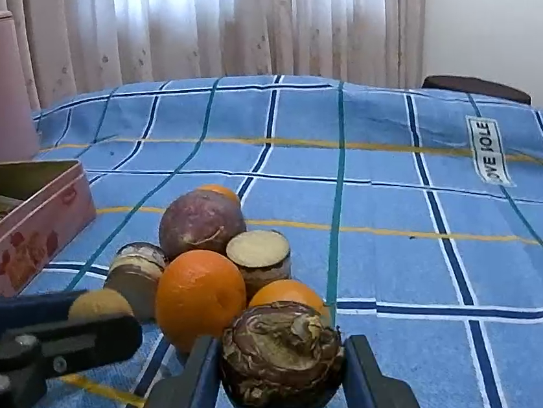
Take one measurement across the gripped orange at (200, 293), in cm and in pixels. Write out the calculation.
True span: about 4.3 cm
Edge pixels: (164, 333), (230, 261)
Span in pixels = sqrt((230 - 164)^2 + (333 - 261)^2) = 98 px
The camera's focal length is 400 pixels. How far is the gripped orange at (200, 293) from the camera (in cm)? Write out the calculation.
Depth = focal length * true span / span in pixels = 400 * 4.3 / 98 = 17.6 cm
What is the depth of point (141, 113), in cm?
46.7
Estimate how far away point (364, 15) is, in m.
1.814
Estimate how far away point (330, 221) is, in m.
0.278
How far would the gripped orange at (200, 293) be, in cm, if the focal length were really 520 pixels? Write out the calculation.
Depth = focal length * true span / span in pixels = 520 * 4.3 / 98 = 22.8 cm
